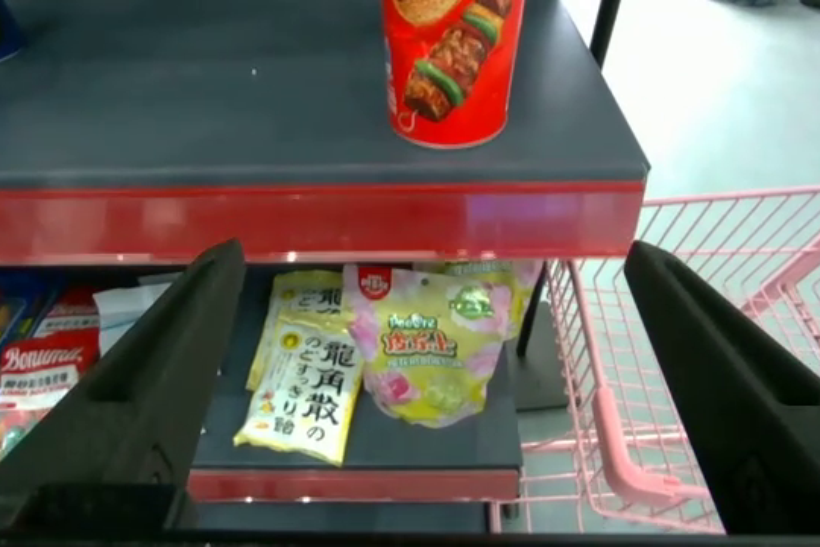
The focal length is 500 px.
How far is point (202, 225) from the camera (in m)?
0.250
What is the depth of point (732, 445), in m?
0.086
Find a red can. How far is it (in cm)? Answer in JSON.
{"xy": [451, 37], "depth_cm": 21.5}
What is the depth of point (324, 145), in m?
0.261
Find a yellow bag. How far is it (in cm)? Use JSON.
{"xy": [302, 401], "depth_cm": 60.9}
